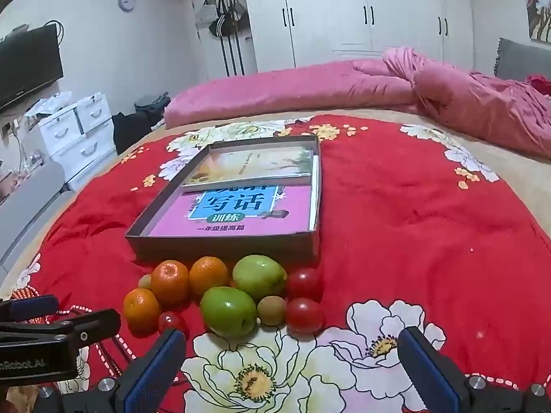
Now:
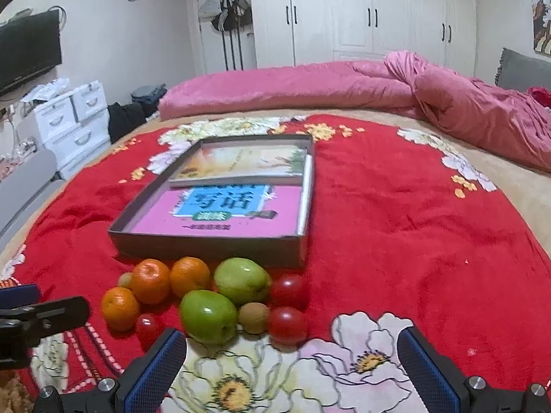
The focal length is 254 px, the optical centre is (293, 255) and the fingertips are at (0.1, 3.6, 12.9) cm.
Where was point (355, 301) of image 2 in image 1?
[366, 290]
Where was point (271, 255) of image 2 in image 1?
[286, 251]
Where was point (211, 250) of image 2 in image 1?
[227, 249]
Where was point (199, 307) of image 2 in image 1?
[219, 303]
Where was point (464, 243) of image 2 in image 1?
[469, 233]
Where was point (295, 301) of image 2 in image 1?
[311, 293]
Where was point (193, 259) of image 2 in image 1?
[210, 258]
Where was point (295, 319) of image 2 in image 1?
[311, 310]
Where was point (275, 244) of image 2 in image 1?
[288, 240]
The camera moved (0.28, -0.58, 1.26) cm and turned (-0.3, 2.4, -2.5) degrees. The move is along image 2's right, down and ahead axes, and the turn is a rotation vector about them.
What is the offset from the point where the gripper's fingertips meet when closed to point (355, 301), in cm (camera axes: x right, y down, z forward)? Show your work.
In image 1: (366, 290)
Lens distortion: small
Without the rotation = (366, 290) rotated by (0.3, -2.4, 2.5) degrees = (353, 291)
Parallax in y = 291 - 301 = -10 px
Pixels from centre = 291 - 255 = 36 px
Depth = (focal length · move down - pixels from centre · move ahead) / parallax = (254 · (-0.58) - 36 · 1.26) / (-10) = (-147.32 - 45.36) / (-10) = -192.68 / (-10) = 19.3 cm
Right of the camera ≈ 4.8 cm
Down from the camera ≈ 3.6 cm
From the fingertips = (right, down, depth) - fingertips = (4.8, 3.6, 19.3) - (0.1, 3.6, 12.9) = (4.7, 0.0, 6.4) cm
If I closed now, would that point be between the fingertips? no
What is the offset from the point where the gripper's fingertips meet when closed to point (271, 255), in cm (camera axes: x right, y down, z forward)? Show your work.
In image 1: (286, 251)
Lens distortion: small
Without the rotation = (286, 251) rotated by (0.3, -2.4, 2.5) degrees = (276, 249)
Parallax in y = 249 - 255 = -6 px, too small to triangulate
Depth ≈ 22.9 cm
Right of the camera = (x - centre x) · depth / focal length = (271 - 293) · 22.9 / 254 = -2.0 cm
Down from the camera = (y - centre y) · depth / focal length = (255 - 255) · 22.9 / 254 = 0.0 cm
From the fingertips = (right, down, depth) - fingertips = (-2.0, 0.0, 22.9) - (0.1, 3.6, 12.9) = (-2.1, -3.6, 10.0) cm
If I closed now, would that point be between the fingertips? no
